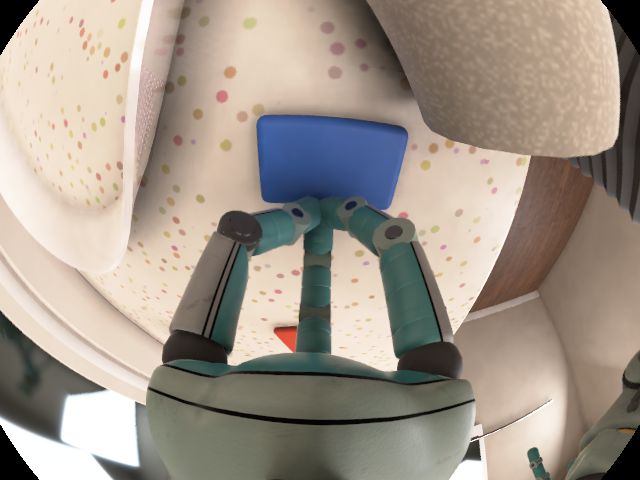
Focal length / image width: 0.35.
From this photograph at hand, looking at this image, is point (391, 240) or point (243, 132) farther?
point (243, 132)

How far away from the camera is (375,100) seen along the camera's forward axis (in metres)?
0.109

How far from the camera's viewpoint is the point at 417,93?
0.225 ft

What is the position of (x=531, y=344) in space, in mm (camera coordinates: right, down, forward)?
(2493, 1232, 1558)

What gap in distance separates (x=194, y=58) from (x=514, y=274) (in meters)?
2.695

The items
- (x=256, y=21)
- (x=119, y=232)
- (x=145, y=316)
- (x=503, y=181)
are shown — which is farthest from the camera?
(x=145, y=316)

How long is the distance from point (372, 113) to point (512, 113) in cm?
9.0

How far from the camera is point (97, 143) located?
110 mm

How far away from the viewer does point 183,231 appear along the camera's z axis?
0.177m

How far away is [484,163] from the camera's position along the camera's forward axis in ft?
0.420

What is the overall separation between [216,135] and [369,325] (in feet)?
0.928

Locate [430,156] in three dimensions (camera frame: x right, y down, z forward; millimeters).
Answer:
(74, -56, 130)

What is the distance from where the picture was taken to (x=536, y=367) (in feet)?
4.403

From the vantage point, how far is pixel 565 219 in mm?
1179

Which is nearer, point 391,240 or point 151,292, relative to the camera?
point 391,240

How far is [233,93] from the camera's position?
0.105m

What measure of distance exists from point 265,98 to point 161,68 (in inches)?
2.61

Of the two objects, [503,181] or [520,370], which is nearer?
[503,181]

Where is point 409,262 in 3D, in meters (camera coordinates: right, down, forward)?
(0.029, 0.007, 0.069)

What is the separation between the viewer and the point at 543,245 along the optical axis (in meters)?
1.407

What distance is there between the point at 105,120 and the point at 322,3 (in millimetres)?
177

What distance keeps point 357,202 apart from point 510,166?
14.2cm

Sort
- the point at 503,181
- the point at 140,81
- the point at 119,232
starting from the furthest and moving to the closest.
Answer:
the point at 503,181, the point at 119,232, the point at 140,81
